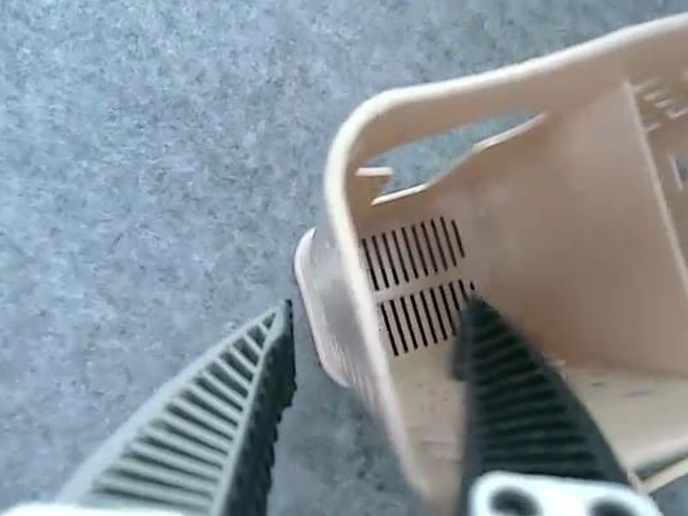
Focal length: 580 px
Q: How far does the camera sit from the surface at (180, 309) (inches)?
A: 10.0 inches
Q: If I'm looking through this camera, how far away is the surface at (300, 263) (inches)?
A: 10.3 inches
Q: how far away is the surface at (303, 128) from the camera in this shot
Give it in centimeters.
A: 27.1 centimeters
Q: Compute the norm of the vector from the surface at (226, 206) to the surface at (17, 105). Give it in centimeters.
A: 10.2 centimeters
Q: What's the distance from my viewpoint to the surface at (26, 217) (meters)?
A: 0.253 meters
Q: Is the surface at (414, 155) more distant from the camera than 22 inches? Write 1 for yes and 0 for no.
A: 0
